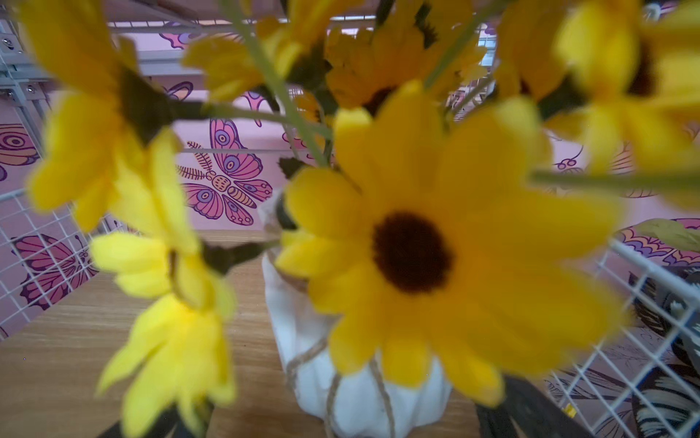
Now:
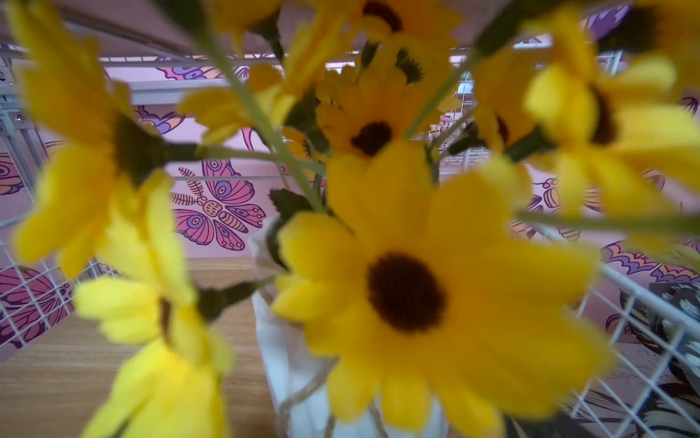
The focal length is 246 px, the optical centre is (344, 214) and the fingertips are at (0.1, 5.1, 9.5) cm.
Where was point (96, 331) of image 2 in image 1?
[113, 287]
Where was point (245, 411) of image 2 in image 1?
[255, 371]
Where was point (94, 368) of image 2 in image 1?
[115, 328]
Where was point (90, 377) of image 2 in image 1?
[112, 335]
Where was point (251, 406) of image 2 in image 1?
[260, 366]
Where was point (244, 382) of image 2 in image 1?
[254, 345]
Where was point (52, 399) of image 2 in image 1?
[79, 353]
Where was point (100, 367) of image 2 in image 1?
[121, 327]
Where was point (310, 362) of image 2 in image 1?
[316, 326]
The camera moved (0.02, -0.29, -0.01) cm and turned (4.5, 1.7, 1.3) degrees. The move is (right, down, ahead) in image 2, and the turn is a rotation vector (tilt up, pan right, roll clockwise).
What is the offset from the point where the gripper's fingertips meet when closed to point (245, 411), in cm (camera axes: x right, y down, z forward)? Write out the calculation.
Match in image 1: (255, 371)
Lens distortion: small
With the camera's turn undone = (255, 371) rotated by (-4.5, -1.7, -1.3) degrees = (245, 404)
Disparity in y = 404 - 411 = -7 px, too small to triangulate
Depth by eye ≈ 11.4 cm
Right of the camera ≈ -4.6 cm
Down from the camera ≈ 8.5 cm
Offset = (right, down, depth) - fingertips = (-4.6, 8.5, 11.4) - (0.1, 5.1, 9.5) = (-4.7, 3.4, 1.9) cm
Is that point where the fingertips would close? no
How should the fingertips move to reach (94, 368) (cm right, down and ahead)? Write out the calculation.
Match in image 1: (115, 328)
Lens distortion: small
With the camera's turn undone = (115, 328) rotated by (-4.5, -1.7, -1.3) degrees = (94, 362)
Disparity in y = 362 - 368 = -6 px, too small to triangulate
Depth by eye ≈ 13.6 cm
Right of the camera ≈ -13.9 cm
Down from the camera ≈ 8.0 cm
Offset = (right, down, depth) - fingertips = (-13.9, 8.0, 13.6) - (0.1, 5.1, 9.5) = (-14.0, 2.9, 4.1) cm
Is that point where the fingertips would close? no
